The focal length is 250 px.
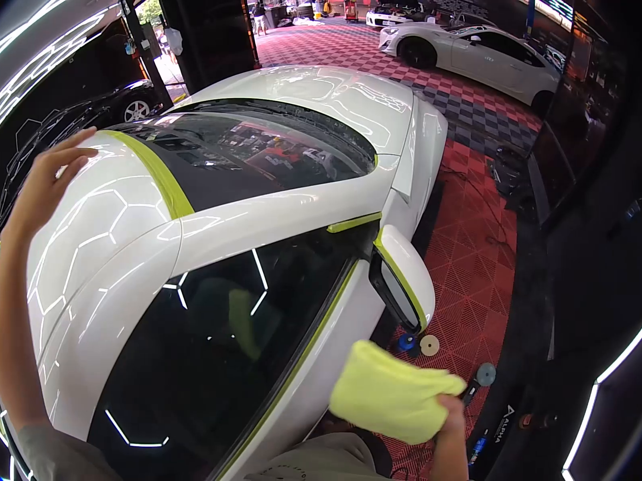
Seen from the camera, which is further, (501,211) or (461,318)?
(501,211)

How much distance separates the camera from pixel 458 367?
1.181m

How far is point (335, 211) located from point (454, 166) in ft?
7.560

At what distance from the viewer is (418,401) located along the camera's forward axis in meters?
0.272

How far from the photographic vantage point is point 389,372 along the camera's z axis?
0.959 ft

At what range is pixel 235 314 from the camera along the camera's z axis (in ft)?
1.710

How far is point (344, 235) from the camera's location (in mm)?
523

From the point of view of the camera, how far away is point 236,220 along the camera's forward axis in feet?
1.084

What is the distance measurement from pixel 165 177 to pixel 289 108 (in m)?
0.886

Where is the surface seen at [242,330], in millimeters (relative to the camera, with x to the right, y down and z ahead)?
(-176, 204, 510)

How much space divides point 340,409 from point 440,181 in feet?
7.177

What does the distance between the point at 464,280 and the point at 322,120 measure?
4.492 feet

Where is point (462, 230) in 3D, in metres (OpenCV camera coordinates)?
(1.141, -0.092, 1.755)

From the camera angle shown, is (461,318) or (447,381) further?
(461,318)

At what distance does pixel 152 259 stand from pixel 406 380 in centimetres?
37.0

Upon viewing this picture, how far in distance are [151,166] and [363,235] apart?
1.575ft

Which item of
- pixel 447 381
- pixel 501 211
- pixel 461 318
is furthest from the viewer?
pixel 501 211

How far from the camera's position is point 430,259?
1.630 metres

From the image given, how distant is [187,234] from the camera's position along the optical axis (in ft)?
0.935

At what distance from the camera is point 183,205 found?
316 millimetres

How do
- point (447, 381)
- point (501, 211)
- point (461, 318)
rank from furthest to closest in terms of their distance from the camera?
point (501, 211) > point (461, 318) > point (447, 381)

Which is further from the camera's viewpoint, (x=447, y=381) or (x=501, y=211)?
(x=501, y=211)

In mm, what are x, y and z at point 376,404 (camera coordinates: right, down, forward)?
(89, 248, 307)
